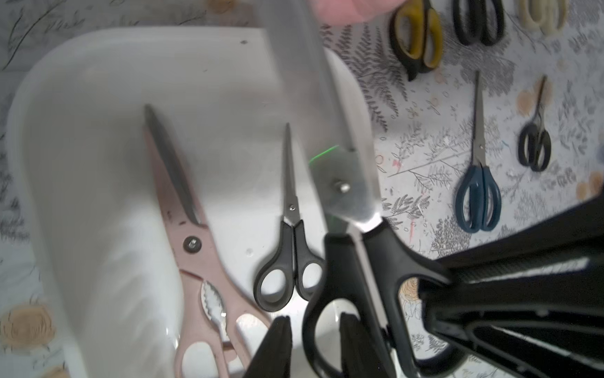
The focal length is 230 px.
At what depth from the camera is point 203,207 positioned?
17.5cm

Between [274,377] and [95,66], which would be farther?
[95,66]

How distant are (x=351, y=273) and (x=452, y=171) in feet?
0.78

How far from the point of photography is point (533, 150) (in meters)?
0.30

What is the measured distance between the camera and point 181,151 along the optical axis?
0.556 feet

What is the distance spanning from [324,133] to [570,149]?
1.563 feet

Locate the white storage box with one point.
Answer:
(83, 125)

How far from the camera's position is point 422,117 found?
0.791 ft

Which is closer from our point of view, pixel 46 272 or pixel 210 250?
pixel 46 272

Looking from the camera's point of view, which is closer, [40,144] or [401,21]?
[40,144]

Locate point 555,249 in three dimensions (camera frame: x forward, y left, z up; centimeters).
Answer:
(7.7, -8.8, -2.0)

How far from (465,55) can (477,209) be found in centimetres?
16.3

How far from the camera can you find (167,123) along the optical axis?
16.5 cm

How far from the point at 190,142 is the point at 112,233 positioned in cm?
7.0

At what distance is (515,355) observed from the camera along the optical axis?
0.239 feet

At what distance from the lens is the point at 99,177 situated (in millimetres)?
143

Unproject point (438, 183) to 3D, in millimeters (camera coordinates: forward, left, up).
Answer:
(252, -151, 5)

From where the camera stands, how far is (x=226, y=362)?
180 mm
